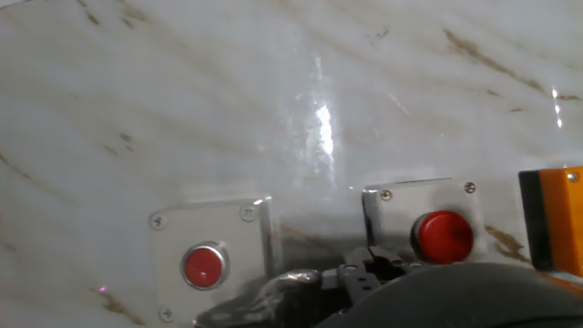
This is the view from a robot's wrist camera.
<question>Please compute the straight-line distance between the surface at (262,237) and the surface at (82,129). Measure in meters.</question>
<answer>0.198 m</answer>
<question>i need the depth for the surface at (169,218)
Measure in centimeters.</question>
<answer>27.2 cm</answer>
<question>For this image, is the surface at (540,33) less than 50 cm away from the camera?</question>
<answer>yep</answer>
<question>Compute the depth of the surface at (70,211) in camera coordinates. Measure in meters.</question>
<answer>0.356 m</answer>
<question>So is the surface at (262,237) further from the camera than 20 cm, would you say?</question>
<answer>yep</answer>
